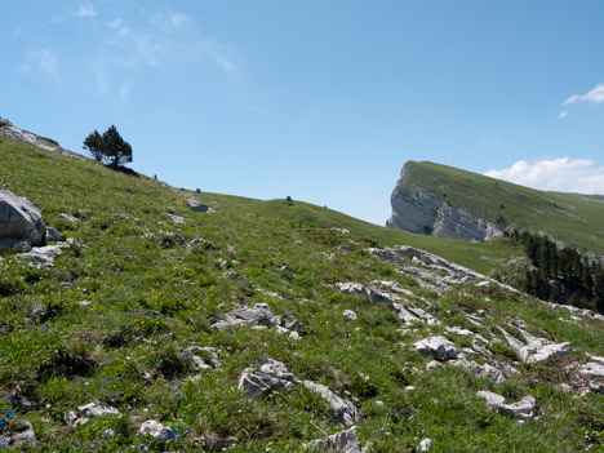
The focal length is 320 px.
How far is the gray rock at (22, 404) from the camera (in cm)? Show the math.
Endpoints: (11, 403), (33, 403)
Real size ≈ 36.0 cm
Size in pixels = 33 − 11 = 22 px
Distance from the camera = focal length × real size / size in pixels = 320 × 36.0 / 22 = 523.6 cm
